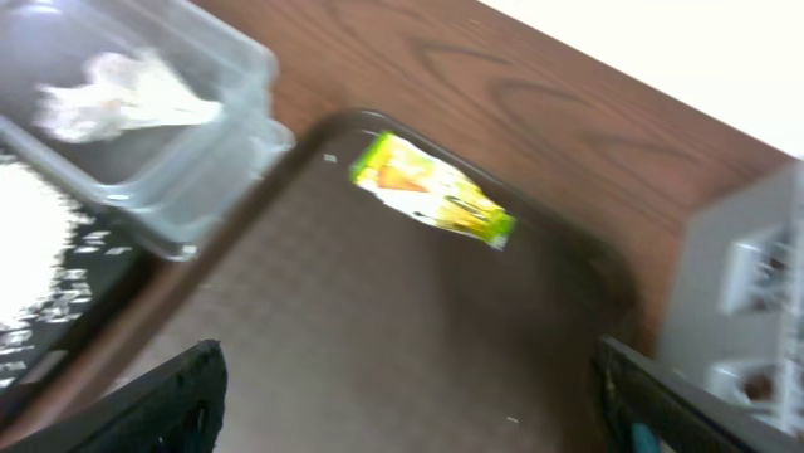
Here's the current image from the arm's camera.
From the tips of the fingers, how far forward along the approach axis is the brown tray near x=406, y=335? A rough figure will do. approximately 17 cm
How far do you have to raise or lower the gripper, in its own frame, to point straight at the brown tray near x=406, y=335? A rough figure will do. down 13 cm
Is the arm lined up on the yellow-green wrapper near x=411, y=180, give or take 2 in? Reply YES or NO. YES
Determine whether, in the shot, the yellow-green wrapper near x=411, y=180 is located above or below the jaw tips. above
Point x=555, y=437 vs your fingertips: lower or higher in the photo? lower
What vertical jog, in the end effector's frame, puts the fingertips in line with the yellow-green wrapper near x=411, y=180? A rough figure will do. down 3 cm
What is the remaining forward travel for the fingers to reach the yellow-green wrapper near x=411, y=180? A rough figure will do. approximately 24 cm
